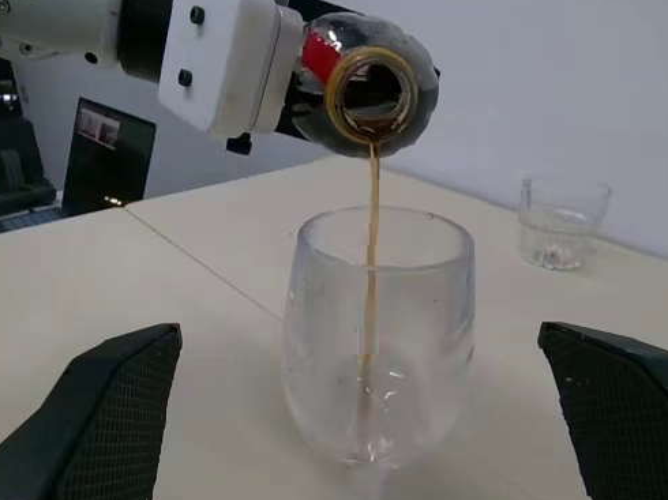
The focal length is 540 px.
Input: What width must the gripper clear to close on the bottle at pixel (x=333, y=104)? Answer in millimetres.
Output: about 47 mm
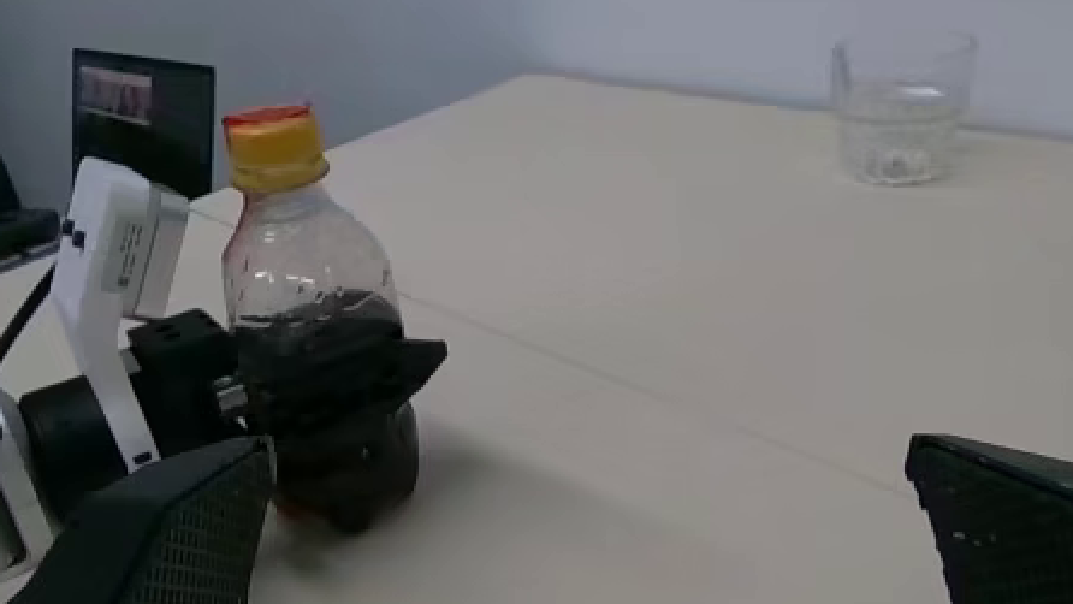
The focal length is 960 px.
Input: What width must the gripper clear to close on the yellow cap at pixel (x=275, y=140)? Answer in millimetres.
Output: about 32 mm
